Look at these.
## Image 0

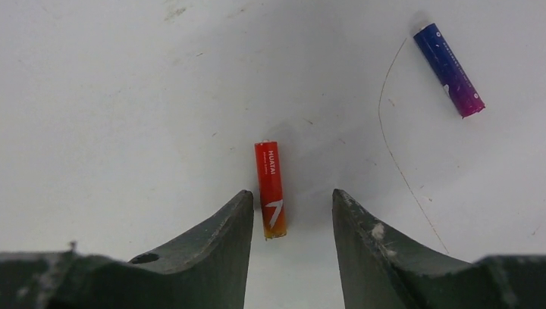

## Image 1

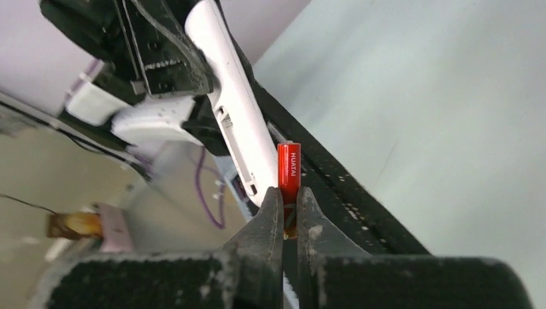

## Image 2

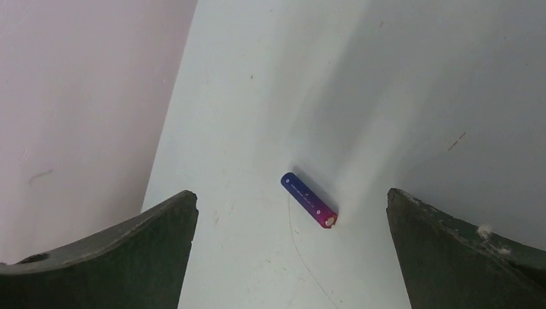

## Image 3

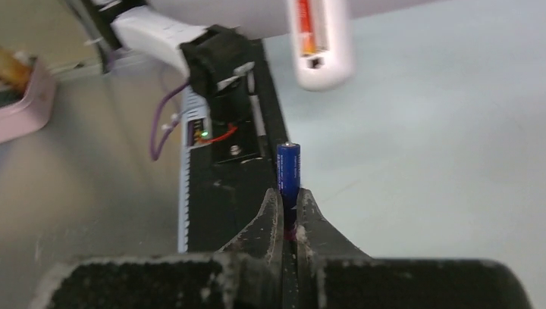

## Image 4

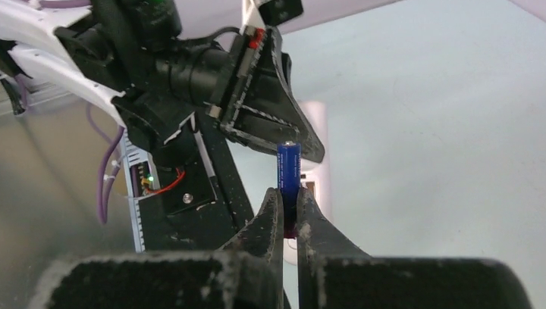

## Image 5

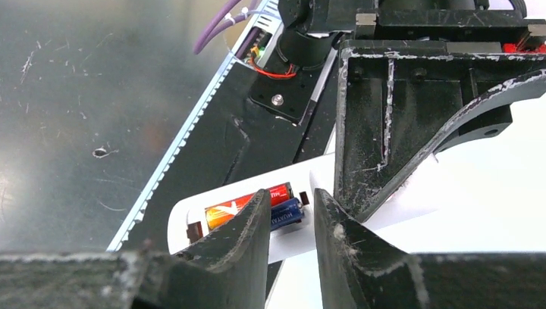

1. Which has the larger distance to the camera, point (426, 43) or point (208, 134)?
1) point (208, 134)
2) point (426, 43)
1
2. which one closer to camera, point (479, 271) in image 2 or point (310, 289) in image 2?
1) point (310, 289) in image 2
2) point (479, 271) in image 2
2
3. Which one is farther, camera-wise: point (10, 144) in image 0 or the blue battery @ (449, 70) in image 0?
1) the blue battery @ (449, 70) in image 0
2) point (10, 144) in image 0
2
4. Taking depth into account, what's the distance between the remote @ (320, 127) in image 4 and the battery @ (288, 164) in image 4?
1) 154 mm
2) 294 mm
1
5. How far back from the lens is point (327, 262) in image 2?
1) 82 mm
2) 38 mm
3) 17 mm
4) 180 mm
4
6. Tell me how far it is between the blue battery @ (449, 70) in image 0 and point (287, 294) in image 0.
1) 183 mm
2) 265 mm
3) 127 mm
3
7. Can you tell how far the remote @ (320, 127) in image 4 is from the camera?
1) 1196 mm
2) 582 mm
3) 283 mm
3
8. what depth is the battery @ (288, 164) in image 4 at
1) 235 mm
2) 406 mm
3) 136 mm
3
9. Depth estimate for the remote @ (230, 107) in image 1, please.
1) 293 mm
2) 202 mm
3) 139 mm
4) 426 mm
2
